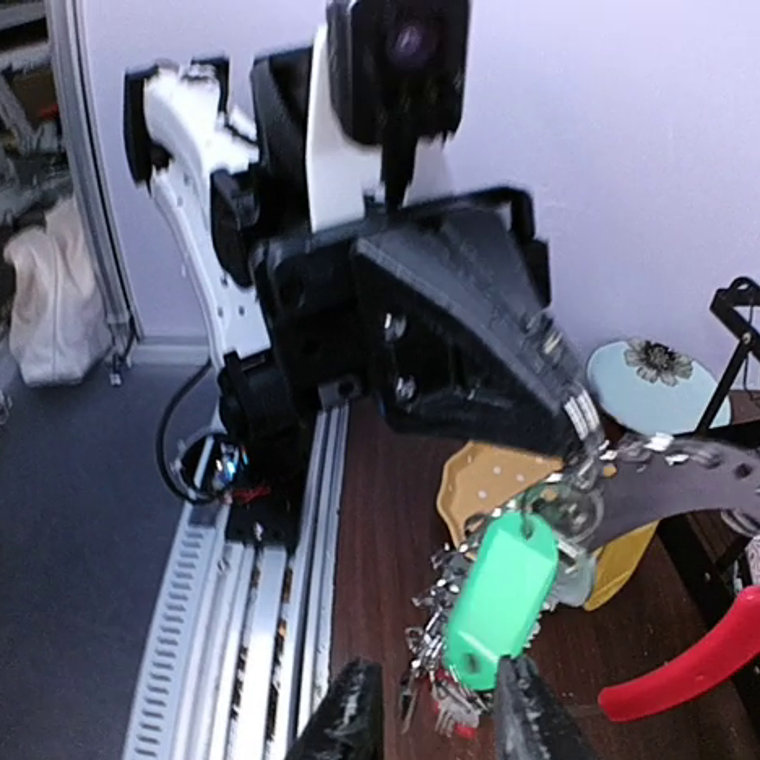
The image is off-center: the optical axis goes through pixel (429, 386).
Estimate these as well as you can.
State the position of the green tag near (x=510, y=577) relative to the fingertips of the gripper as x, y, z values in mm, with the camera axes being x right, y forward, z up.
(17, 31, 10)
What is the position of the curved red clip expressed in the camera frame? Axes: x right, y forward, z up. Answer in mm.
(85, 117, -59)
